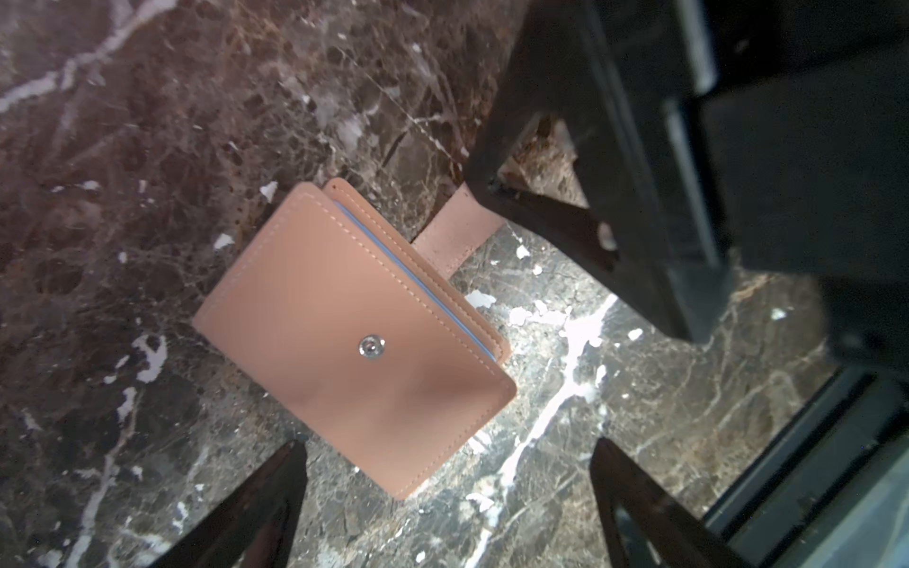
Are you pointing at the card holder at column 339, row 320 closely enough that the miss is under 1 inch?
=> No.
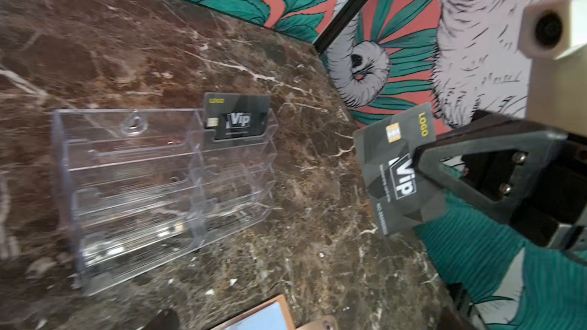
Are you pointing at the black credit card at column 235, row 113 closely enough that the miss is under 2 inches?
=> No.
